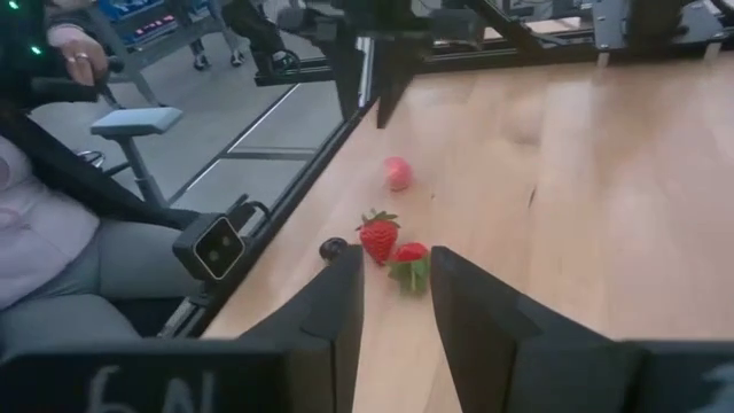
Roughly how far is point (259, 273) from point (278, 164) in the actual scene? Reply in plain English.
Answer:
The straight-line distance between point (259, 273) and point (278, 164) is 2148 mm.
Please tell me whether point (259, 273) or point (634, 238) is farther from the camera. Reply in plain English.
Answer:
Of the two, point (259, 273) and point (634, 238), the farther is point (259, 273).
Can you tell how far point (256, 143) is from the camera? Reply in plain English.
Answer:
In camera coordinates, point (256, 143) has a depth of 2744 mm.
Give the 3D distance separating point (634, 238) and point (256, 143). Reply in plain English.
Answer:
Between point (634, 238) and point (256, 143), the distance is 2712 mm.
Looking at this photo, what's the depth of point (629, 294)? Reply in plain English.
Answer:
From where the picture was taken, point (629, 294) is about 240 mm away.
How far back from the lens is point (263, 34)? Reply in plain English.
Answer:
Point (263, 34) is at a depth of 693 mm.
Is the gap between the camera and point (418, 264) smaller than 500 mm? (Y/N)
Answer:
Y
